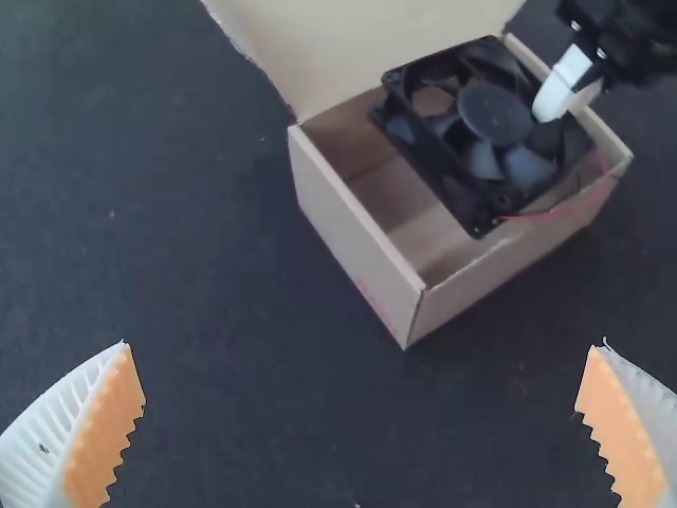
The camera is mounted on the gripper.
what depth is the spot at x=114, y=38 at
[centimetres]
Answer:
48.7
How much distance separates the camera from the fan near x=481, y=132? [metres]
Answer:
0.278
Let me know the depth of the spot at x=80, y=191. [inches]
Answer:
16.0
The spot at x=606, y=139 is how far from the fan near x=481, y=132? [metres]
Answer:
0.109
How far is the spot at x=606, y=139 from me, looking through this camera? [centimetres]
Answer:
33.2
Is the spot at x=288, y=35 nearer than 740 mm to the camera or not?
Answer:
Yes
